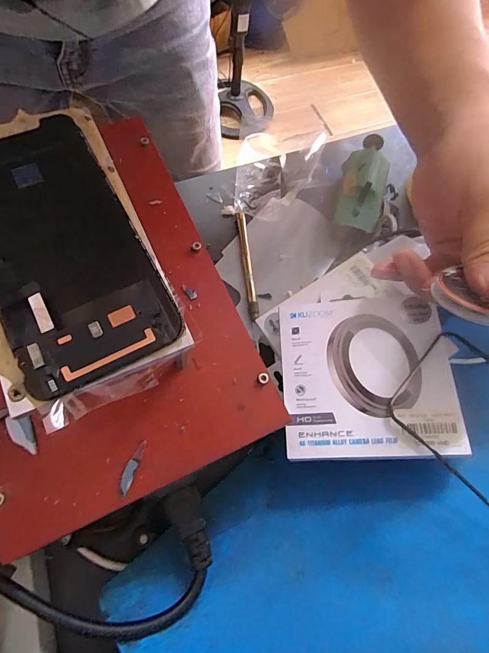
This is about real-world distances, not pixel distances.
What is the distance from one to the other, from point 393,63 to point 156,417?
0.326 meters

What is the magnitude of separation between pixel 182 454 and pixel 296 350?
0.101m

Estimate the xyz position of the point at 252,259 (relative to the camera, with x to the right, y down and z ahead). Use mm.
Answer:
(8, -62, 334)

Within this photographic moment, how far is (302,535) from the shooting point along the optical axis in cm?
22.7

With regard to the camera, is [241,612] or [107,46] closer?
[241,612]

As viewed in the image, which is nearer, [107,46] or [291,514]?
[291,514]

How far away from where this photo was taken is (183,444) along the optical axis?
0.660 ft

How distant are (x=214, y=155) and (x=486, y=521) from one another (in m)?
0.609

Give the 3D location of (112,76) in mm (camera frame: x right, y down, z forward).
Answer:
(-168, -319, 460)

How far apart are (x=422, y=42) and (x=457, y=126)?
0.099 metres

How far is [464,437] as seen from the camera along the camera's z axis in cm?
20.6

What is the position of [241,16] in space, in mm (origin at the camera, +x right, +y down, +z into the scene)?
(-9, -1028, 1197)

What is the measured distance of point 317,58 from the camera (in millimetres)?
1588

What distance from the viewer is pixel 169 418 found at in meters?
0.205

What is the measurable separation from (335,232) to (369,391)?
18.1 centimetres

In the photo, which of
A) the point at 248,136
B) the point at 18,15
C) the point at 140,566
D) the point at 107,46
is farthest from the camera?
the point at 248,136

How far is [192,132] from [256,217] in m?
0.292

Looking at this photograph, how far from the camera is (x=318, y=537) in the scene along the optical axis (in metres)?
0.224

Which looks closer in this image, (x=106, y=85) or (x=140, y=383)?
(x=140, y=383)

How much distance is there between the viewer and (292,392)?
0.237m

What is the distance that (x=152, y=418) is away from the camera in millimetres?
204

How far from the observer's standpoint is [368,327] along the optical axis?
24.1 cm

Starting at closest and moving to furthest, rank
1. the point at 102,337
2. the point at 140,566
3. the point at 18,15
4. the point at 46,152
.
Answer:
1. the point at 102,337
2. the point at 46,152
3. the point at 140,566
4. the point at 18,15
